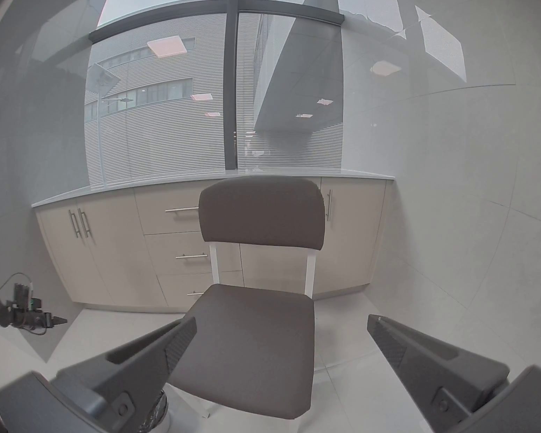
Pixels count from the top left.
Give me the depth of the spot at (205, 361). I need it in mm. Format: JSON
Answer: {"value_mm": 315}
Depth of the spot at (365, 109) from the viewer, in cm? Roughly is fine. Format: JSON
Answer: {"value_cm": 96}
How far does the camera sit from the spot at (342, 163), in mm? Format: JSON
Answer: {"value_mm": 1323}
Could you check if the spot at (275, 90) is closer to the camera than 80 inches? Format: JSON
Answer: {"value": true}
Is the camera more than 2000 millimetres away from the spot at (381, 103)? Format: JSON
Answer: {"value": false}
